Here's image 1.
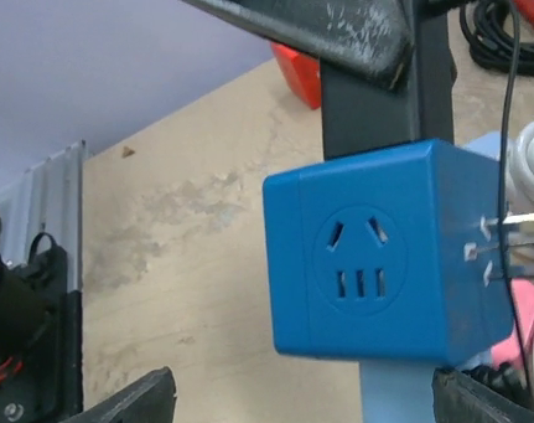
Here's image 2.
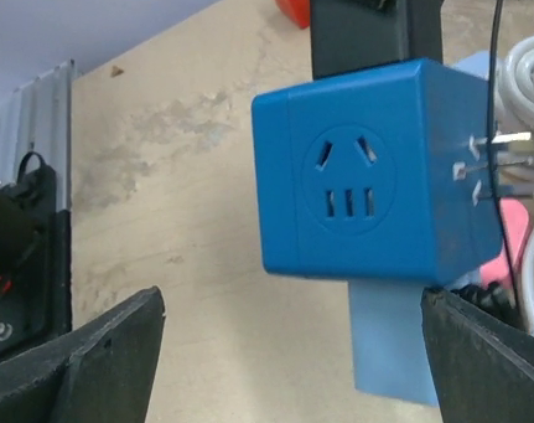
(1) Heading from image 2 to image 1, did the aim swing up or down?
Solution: Up
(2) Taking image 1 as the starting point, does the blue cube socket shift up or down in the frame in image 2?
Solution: Up
